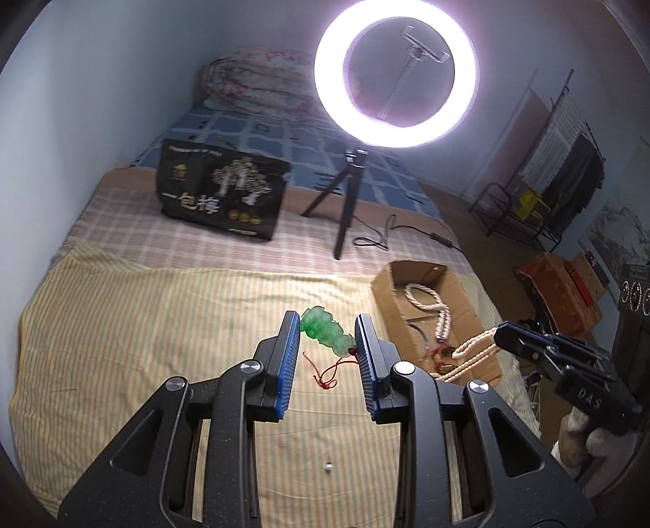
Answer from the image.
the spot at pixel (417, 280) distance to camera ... 47.7 centimeters.
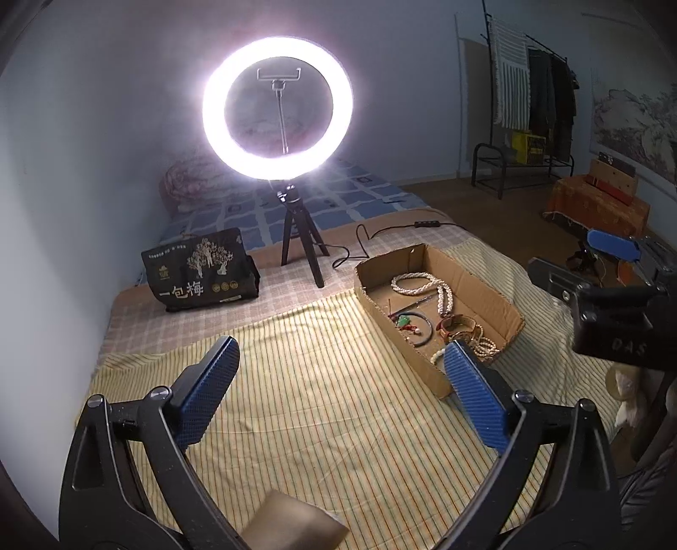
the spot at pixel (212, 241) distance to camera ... 45.1 centimeters.
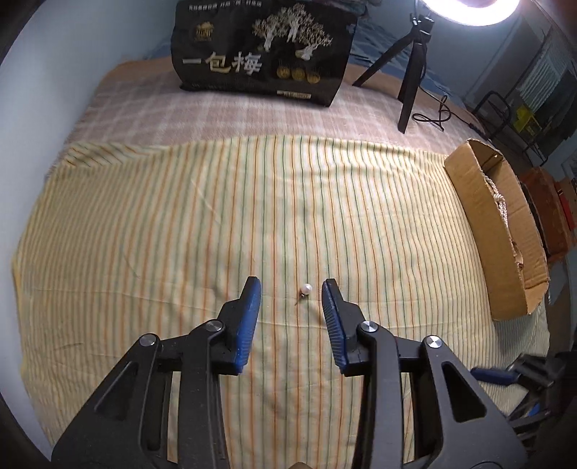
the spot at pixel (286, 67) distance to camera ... 23.1 centimeters.
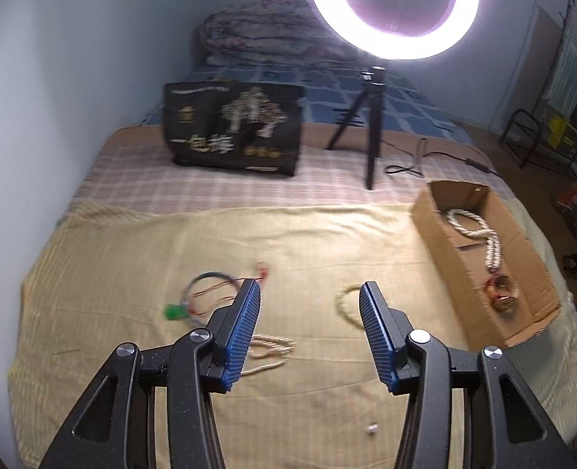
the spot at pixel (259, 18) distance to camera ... 75.2 centimeters.
